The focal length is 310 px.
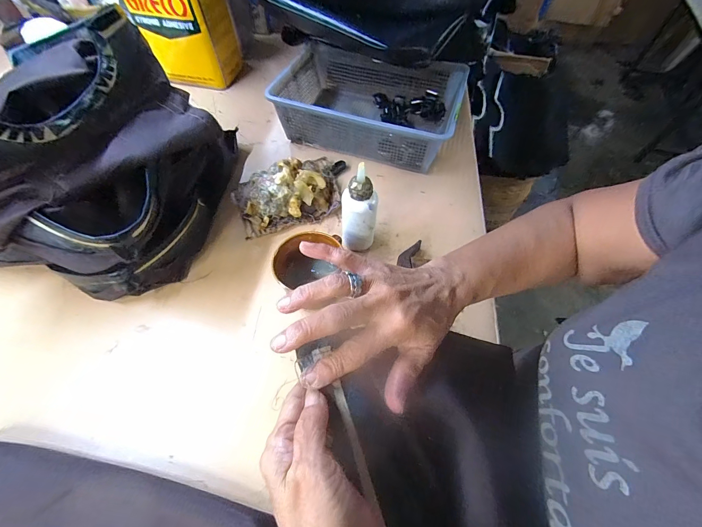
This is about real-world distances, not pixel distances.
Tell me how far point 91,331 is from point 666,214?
0.587m

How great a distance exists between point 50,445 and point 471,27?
803mm

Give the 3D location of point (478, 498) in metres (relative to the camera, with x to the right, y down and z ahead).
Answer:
(0.085, 0.158, 0.211)

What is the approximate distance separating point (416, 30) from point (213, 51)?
1.263 ft

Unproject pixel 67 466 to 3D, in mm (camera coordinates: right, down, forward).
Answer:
(-270, 193, 298)

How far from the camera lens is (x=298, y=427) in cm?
18.4

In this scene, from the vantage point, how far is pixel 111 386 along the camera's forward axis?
364 mm

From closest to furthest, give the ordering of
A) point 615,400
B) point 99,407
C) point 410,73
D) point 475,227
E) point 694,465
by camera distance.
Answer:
point 694,465, point 615,400, point 99,407, point 475,227, point 410,73

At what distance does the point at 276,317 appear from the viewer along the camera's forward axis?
15.68 inches

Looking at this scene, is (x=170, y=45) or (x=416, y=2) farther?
(x=170, y=45)

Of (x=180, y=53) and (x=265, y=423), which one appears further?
(x=180, y=53)

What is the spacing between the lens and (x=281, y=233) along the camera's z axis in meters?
0.467

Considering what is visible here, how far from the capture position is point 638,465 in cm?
17.7

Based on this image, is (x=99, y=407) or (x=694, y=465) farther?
(x=99, y=407)

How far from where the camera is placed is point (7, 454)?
0.302m

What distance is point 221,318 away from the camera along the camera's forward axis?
0.409 m

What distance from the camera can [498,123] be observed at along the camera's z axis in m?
1.143

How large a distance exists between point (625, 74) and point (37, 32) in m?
2.868

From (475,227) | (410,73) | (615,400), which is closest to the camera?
(615,400)

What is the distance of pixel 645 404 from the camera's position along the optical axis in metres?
0.184

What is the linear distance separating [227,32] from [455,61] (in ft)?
1.479

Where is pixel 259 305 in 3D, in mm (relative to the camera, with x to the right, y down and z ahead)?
(-120, 56, 412)

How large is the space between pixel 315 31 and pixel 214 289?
1.487 ft
